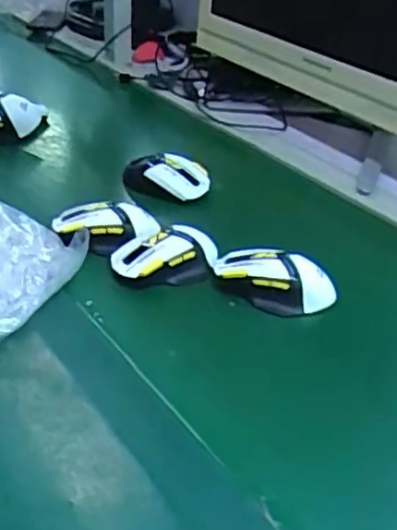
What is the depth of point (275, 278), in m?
0.620
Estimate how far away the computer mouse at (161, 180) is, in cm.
83.5
